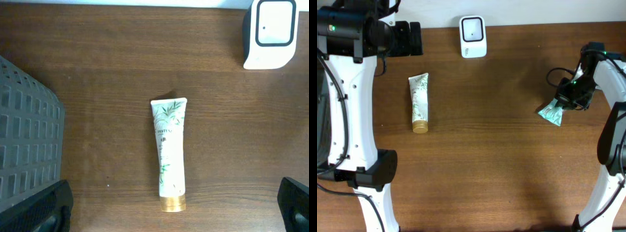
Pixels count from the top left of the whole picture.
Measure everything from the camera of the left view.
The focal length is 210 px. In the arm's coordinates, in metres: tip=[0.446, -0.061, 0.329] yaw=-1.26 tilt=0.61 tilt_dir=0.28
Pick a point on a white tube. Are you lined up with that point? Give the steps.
White tube: at (170, 151)
Spot straight below the gripper: (172, 158)
Gap right in the image ≈ -0.005 m
Gap up in the image ≈ 0.012 m
Image right, in the arm's axes = (cos(yaw), sin(yaw)) = (cos(-1.26), sin(-1.26)) = (0.306, -0.952)
Image up, in the arm's axes = (-sin(yaw), cos(yaw)) = (0.952, 0.306)
Move = gap right × image right + gap up × image up = -0.005 × (0.306, -0.952) + 0.012 × (0.952, 0.306) = (0.010, 0.008) m
New position = tip + move = (0.446, -0.061) + (0.010, 0.008) = (0.456, -0.053) m
Length of the move = √(0.010² + 0.008²) = 0.013 m
Lined up (within 0.02 m)? 0.013 < 0.02, so yes
